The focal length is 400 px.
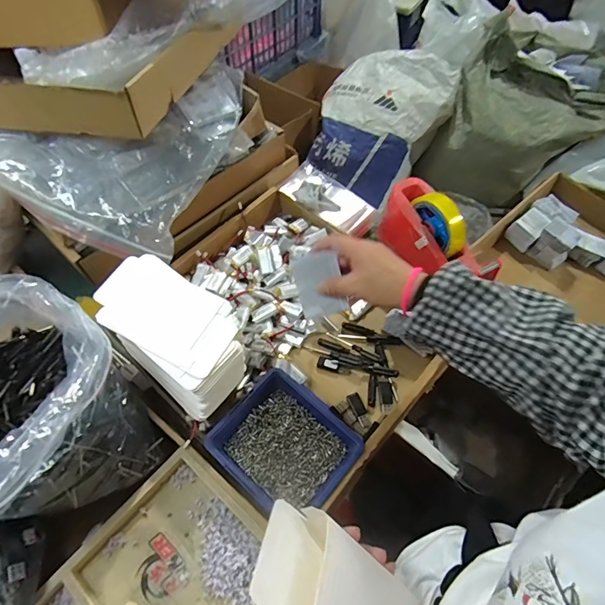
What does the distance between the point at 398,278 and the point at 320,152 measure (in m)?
0.992

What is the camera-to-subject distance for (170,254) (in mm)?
502

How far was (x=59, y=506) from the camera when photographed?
401 mm

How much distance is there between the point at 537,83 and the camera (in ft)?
3.962

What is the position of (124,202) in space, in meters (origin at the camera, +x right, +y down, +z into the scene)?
(-0.222, -0.125, 0.503)

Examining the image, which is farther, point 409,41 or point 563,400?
point 409,41

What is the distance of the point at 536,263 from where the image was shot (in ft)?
2.778

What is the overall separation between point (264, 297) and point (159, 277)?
151 millimetres

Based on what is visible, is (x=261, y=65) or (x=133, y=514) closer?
(x=133, y=514)

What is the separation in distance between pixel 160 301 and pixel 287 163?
1.227 ft

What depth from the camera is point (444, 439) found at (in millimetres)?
1109

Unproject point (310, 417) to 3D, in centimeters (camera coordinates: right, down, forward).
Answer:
(0.9, 13.9, 48.5)

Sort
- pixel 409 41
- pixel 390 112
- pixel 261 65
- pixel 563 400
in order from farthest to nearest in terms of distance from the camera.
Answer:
1. pixel 409 41
2. pixel 261 65
3. pixel 390 112
4. pixel 563 400

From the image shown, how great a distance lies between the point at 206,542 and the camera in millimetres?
441

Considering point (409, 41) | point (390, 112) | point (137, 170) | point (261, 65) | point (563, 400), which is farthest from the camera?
point (409, 41)

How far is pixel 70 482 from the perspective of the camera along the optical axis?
0.381 meters

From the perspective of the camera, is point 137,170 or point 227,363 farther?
point 137,170

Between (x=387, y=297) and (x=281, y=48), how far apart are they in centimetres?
146.1

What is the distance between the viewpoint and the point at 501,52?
1.157 meters

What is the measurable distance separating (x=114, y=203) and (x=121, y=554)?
403 mm

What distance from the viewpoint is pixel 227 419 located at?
1.513 ft

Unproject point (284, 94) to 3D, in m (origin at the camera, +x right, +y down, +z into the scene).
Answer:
(-0.058, -0.691, 1.343)

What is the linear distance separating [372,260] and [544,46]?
1.390m
